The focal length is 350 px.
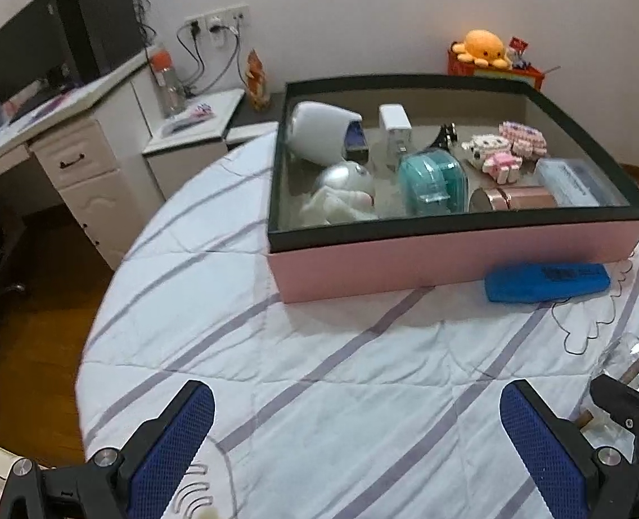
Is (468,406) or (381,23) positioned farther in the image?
(381,23)

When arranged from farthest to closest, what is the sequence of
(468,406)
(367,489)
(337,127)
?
(337,127) → (468,406) → (367,489)

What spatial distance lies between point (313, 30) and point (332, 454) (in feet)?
4.32

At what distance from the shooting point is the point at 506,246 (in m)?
0.19

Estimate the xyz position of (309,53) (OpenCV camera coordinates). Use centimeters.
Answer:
(-5.4, -77.7, 114.5)

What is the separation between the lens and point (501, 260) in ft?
0.64

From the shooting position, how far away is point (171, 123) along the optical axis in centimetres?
108.8

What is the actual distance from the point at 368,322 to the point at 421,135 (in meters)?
0.23

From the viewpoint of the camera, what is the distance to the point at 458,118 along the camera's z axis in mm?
350

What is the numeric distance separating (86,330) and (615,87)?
2558 millimetres

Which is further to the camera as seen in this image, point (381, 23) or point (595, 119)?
point (595, 119)

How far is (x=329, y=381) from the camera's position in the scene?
0.18 meters

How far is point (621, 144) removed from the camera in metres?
1.27

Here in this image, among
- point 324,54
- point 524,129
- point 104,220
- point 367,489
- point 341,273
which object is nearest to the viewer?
point 367,489

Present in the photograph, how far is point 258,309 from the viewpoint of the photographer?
0.705 feet

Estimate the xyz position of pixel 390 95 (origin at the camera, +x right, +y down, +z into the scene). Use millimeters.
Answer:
(73, -179, 340)

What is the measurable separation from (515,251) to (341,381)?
5.18 inches

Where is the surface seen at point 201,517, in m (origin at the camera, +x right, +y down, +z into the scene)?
(-0.064, 0.128, 0.132)

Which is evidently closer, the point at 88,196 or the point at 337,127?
the point at 337,127

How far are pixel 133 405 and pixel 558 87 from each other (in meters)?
1.74

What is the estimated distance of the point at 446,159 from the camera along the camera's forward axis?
214mm

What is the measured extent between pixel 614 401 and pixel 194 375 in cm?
23.1

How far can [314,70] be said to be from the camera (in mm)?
1194
